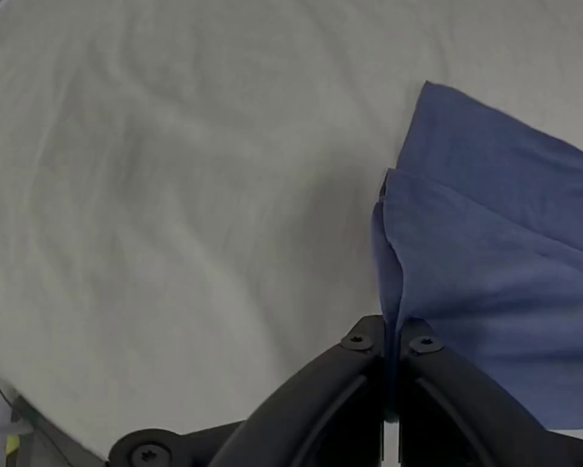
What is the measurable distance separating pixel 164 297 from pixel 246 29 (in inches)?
11.02

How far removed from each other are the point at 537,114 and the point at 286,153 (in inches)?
10.73

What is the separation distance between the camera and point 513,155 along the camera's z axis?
0.847 feet

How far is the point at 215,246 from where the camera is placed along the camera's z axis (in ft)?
0.84

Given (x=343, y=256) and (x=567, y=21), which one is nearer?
(x=343, y=256)

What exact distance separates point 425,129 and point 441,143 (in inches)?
0.80

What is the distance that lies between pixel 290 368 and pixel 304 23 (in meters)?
0.34

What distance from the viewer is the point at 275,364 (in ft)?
0.74

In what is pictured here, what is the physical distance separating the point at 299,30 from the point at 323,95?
99 millimetres

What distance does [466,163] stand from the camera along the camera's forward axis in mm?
260

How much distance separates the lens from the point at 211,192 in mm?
271

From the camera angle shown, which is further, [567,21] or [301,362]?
[567,21]

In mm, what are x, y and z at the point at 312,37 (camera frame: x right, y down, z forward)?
(13, -204, 324)

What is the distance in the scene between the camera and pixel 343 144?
278mm

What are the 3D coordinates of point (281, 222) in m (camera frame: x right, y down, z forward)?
(-0.007, -0.008, 0.259)

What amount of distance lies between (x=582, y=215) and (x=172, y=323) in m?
0.36

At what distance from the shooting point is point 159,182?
0.28 m

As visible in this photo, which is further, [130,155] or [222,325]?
[130,155]

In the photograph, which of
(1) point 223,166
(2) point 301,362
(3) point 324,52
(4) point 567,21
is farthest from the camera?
(4) point 567,21

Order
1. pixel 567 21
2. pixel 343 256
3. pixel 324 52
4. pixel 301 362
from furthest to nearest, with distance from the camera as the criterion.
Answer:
pixel 567 21
pixel 324 52
pixel 343 256
pixel 301 362

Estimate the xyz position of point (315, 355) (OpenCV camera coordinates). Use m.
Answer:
(0.013, 0.082, 0.227)

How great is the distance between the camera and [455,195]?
24.9 cm

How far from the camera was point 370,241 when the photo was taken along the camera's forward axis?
24.9cm
